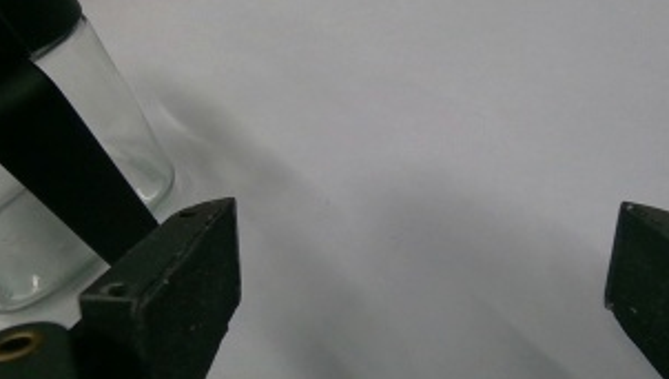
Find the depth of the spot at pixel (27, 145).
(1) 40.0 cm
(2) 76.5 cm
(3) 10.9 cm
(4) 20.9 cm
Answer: 3
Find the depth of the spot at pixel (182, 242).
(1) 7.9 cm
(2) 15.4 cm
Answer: 1
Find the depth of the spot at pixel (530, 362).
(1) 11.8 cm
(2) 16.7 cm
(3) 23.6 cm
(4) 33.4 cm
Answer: 1
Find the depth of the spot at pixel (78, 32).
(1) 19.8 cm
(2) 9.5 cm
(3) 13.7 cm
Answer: 3
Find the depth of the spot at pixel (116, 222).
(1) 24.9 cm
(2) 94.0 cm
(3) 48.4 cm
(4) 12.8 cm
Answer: 4
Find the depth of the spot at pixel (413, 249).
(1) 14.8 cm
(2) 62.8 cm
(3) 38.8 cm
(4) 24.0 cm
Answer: 1
